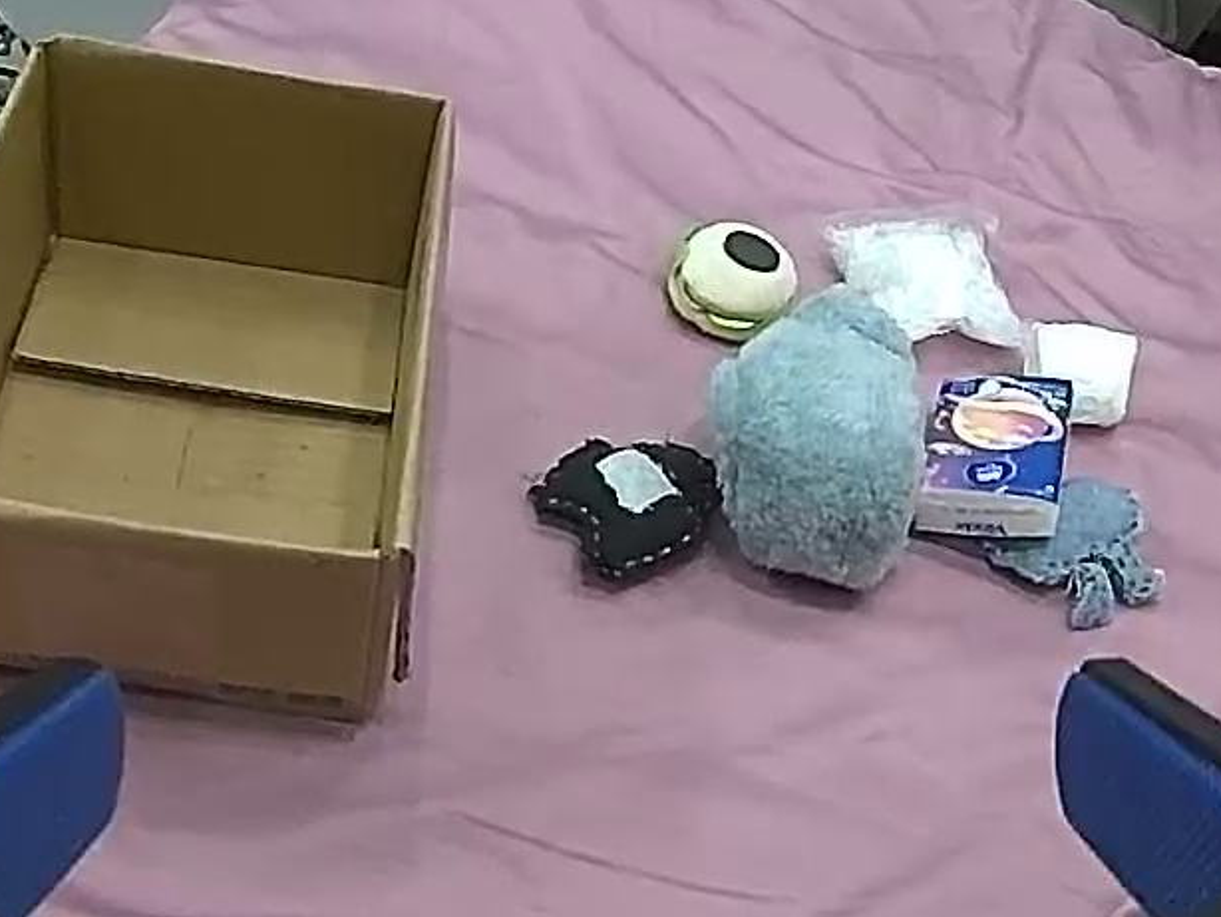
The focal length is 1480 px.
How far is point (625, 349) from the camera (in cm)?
59.4
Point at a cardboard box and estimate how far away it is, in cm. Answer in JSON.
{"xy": [140, 442], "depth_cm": 51.1}
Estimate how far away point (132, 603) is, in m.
0.401
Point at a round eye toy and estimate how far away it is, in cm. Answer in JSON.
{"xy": [726, 281], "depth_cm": 59.9}
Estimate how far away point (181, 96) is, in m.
0.523
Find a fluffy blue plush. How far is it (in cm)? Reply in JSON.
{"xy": [814, 406], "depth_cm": 49.0}
